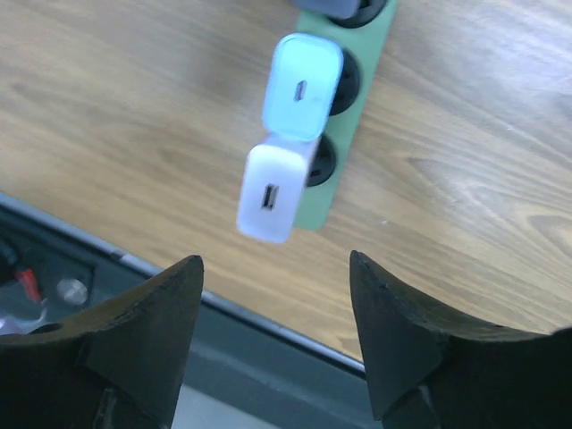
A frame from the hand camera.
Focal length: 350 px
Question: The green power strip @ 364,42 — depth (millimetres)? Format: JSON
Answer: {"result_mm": 180}

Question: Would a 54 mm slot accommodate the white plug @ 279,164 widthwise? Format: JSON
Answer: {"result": true}

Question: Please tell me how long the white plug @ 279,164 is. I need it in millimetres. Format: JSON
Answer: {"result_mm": 47}

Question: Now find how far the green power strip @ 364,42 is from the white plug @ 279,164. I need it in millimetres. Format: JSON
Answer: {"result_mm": 87}

